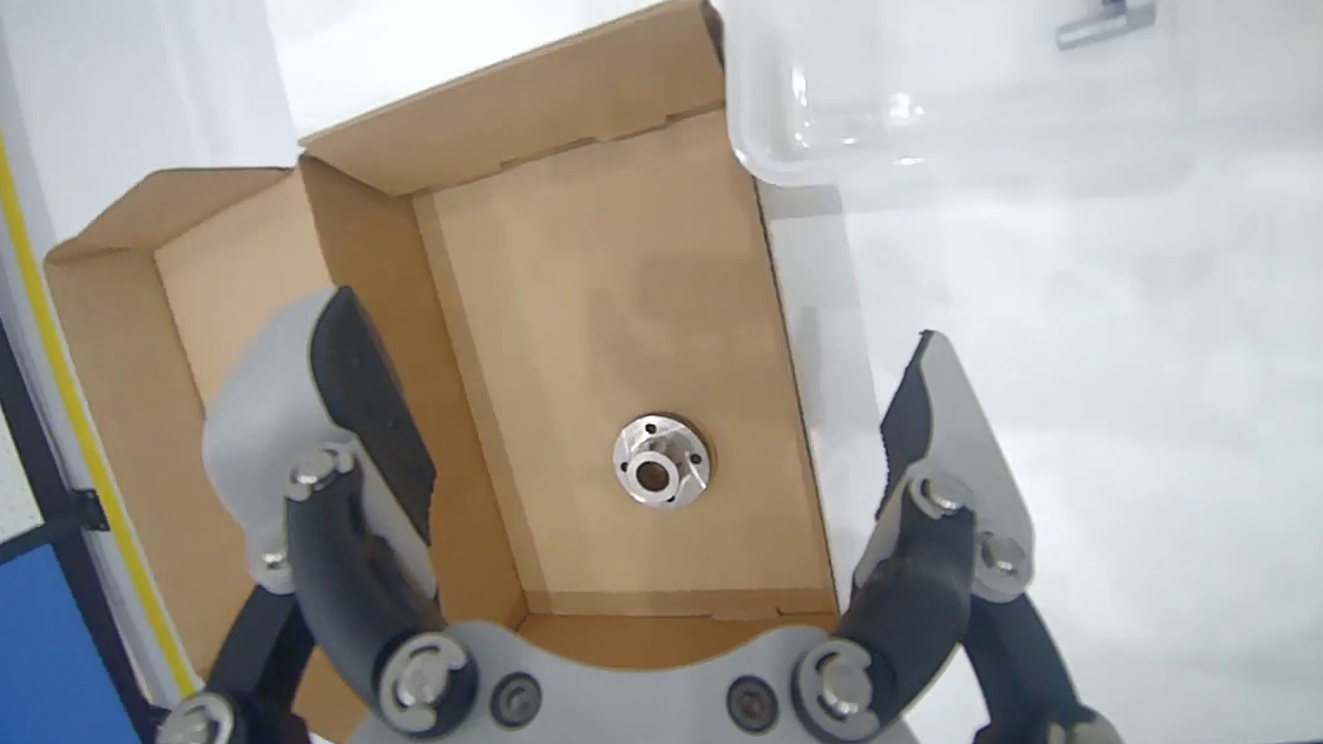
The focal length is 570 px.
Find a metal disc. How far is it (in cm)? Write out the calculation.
Pixel: (662, 459)
Opposite edges: (662, 415), (662, 507)
Apparent span = 507 − 415 = 92 px
Physical span ≈ 4.8 cm
Distance = focal length × physical span ÷ apparent span = 570 × 4.8 ÷ 92 = 29.7 cm
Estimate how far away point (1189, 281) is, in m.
0.230
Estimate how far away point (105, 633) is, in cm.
124.2
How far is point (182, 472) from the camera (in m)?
0.369
